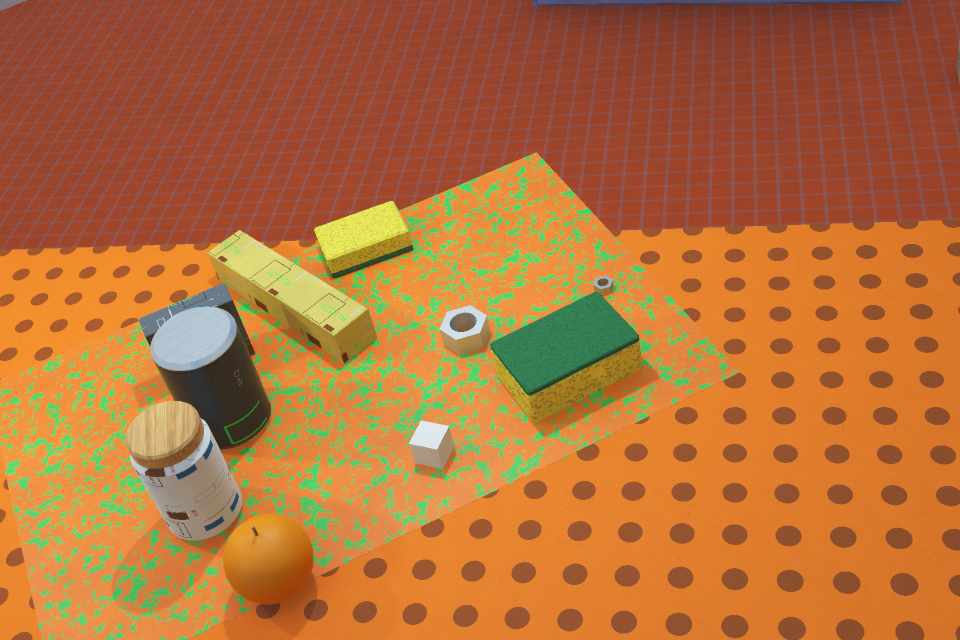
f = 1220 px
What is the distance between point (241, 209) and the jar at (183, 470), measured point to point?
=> 174.3 cm
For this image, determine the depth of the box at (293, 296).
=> 113.3 cm
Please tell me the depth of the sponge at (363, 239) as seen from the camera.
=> 119.3 cm
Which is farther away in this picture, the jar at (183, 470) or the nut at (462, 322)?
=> the nut
